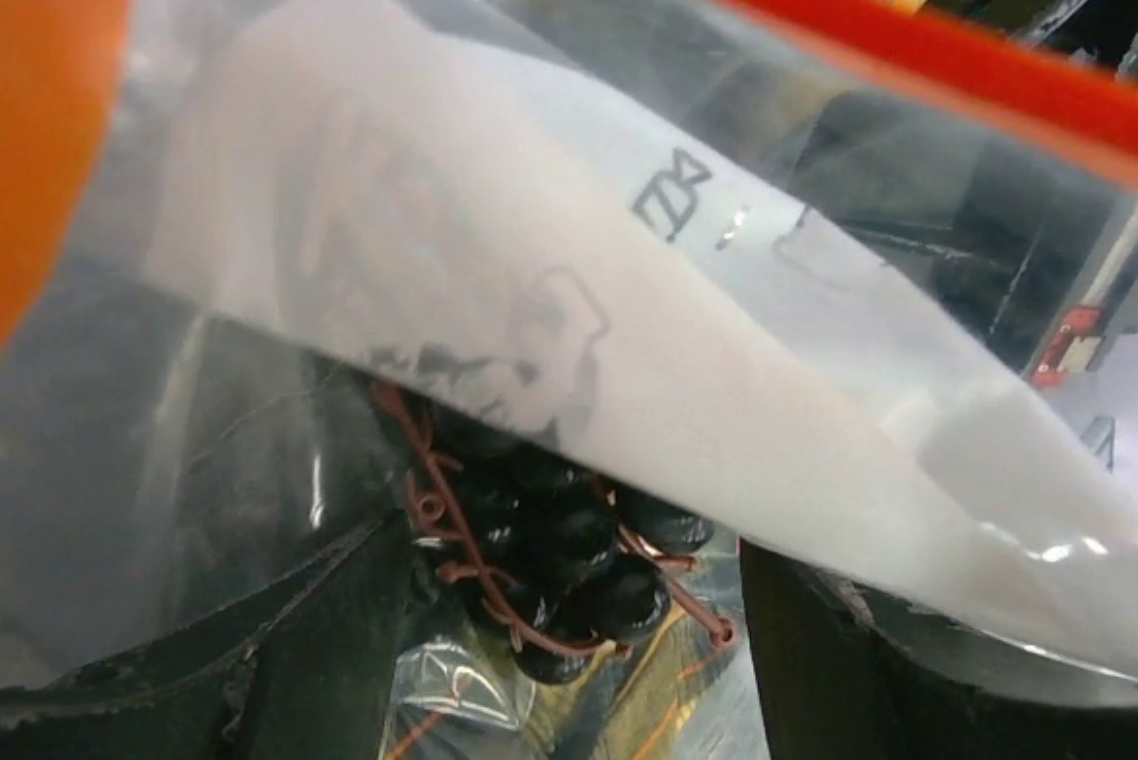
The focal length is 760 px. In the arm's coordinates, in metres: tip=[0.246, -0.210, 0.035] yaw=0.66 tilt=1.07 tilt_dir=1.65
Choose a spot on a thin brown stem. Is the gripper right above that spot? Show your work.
Thin brown stem: at (482, 570)
Where the gripper would land: (570, 524)
Error right in the picture ≈ -0.012 m
Error up in the picture ≈ -0.009 m
Picture right, in the arm's axes = (cos(yaw), sin(yaw)) = (cos(0.66), sin(0.66)) = (0.790, 0.613)
Picture up, in the arm's axes = (-sin(yaw), cos(yaw)) = (-0.613, 0.790)
Move = error right · picture right + error up · picture up = -0.012 · (0.790, 0.613) + (-0.009) · (-0.613, 0.790) = (-0.004, -0.014) m
Goal = tip + move = (0.246, -0.210) + (-0.004, -0.014) = (0.242, -0.224) m
Distance to move = √((-0.004)² + (-0.014)²) = 0.015 m
Lined up (within 0.02 m)? 0.015 < 0.02, so yes
